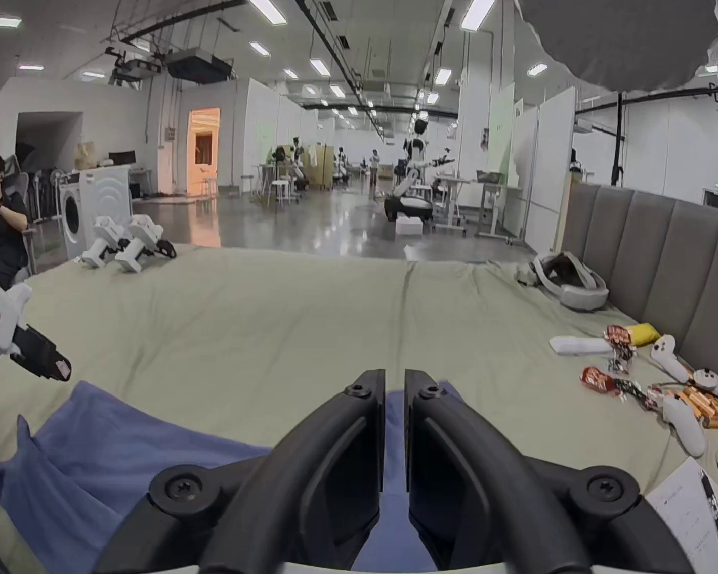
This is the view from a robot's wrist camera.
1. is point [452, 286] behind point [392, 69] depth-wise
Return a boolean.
False
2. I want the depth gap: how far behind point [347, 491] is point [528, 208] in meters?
2.911 meters.
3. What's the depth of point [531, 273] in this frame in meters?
0.856 meters.
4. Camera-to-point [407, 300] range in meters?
0.707 meters.
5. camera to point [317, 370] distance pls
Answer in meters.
0.456 meters.
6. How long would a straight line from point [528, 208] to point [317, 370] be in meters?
3.461 meters.
